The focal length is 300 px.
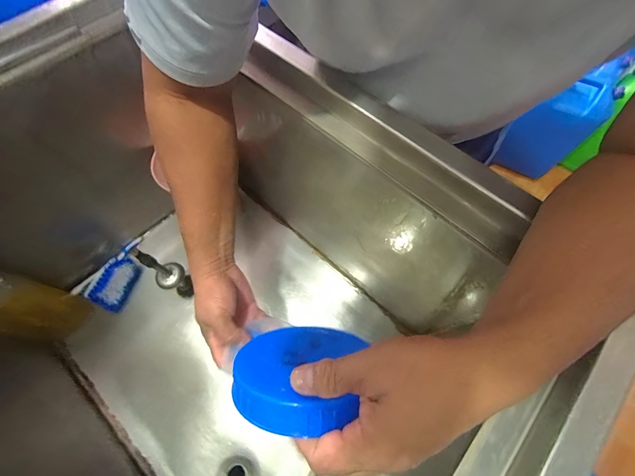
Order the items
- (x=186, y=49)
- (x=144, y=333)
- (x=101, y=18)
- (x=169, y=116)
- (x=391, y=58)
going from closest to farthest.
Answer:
(x=186, y=49), (x=391, y=58), (x=169, y=116), (x=101, y=18), (x=144, y=333)

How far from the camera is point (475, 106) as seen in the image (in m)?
0.286

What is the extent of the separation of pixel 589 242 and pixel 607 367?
9.6 cm

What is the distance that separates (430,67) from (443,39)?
28 millimetres

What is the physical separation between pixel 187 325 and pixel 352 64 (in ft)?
1.864

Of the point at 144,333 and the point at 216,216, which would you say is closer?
the point at 216,216

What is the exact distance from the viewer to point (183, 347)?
0.613 m

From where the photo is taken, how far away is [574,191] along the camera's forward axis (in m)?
0.224

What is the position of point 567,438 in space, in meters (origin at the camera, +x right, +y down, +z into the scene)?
(0.162, 0.130, 0.191)

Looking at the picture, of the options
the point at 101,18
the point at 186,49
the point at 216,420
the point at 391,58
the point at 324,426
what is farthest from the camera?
the point at 216,420

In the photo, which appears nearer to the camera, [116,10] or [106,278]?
[116,10]

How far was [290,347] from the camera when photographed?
263 millimetres

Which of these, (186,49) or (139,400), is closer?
(186,49)

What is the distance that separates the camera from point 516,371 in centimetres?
16.2

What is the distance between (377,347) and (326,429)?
0.202 feet

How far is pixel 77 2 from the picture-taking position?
15.18 inches

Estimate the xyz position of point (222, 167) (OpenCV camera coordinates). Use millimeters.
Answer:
(-112, -84, 349)

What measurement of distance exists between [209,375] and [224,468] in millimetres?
157

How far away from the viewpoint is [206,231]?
35.1 cm

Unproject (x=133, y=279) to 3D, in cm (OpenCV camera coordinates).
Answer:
(-39.7, 8.9, 64.0)

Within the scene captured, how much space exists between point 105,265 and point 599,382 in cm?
78.1

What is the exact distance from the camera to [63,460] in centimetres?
49.6

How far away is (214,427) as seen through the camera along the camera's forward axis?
55.4 centimetres
